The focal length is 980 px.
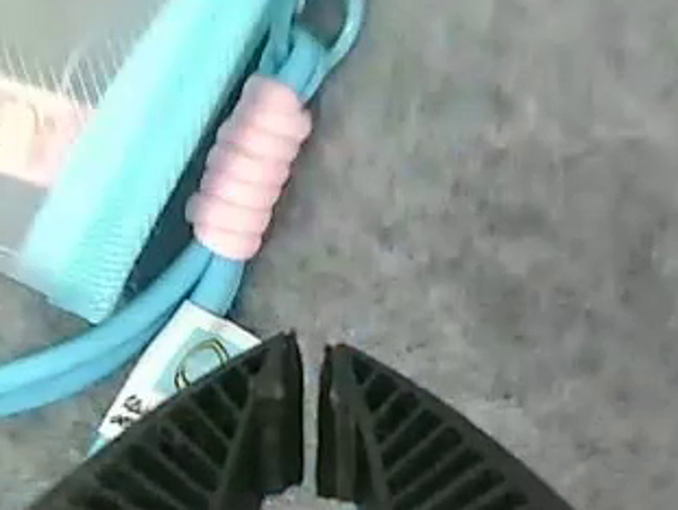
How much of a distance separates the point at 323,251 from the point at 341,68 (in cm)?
3.7

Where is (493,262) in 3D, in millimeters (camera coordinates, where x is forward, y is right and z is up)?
(205, 32, -2)

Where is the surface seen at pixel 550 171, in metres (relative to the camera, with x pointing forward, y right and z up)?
(0.204, 0.044, 0.018)

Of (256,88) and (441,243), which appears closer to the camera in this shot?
(256,88)

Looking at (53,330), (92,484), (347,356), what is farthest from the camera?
(53,330)

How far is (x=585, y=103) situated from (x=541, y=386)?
0.061 m

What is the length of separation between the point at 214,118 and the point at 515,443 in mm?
93

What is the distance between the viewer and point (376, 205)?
0.200 meters

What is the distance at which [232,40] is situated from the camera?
0.168 m

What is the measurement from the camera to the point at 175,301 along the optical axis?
19.1cm

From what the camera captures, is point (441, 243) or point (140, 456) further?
point (441, 243)

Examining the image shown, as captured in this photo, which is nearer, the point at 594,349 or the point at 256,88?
the point at 256,88

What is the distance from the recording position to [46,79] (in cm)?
18.6

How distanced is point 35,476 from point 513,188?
0.111 meters

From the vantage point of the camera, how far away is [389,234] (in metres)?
0.201

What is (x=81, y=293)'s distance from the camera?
169mm

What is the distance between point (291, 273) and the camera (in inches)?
7.82

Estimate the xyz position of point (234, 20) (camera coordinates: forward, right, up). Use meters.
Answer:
(0.168, -0.018, 0.040)

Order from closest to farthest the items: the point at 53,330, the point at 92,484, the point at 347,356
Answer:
the point at 92,484
the point at 347,356
the point at 53,330

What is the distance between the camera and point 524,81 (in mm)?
201

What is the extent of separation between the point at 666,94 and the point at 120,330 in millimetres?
122

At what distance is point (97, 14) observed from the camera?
18.7cm

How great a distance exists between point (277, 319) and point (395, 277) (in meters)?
0.025
